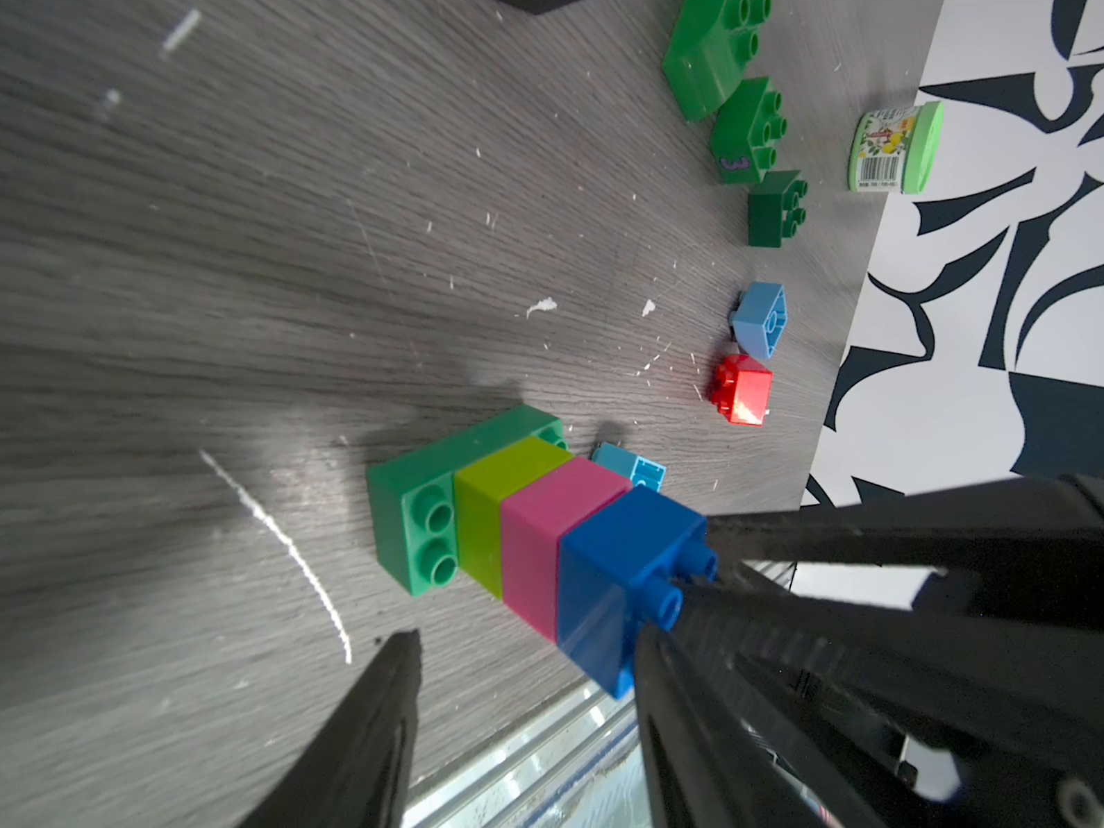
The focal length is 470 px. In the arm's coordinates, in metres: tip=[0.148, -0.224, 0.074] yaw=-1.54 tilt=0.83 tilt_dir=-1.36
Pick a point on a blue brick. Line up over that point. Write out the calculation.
Blue brick: pixel (637, 548)
Going straight down, the gripper lands at: (399, 560)
Offset right in the image ≈ 0.025 m
Offset up in the image ≈ 0.017 m
Image right, in the arm's axes = (cos(yaw), sin(yaw)) = (cos(-1.54), sin(-1.54)) = (0.031, -1.000)
Image up, in the arm's axes = (-sin(yaw), cos(yaw)) = (1.000, 0.031)
Move = offset right × image right + offset up × image up = 0.025 × (0.031, -1.000) + 0.017 × (1.000, 0.031) = (0.018, -0.024) m
New position = tip + move = (0.148, -0.224) + (0.018, -0.024) = (0.166, -0.248) m
Length of the move = √(0.018² + (-0.024)²) = 0.030 m
Lined up before moving (within 0.02 m)? 0.030 ≥ 0.02, so no
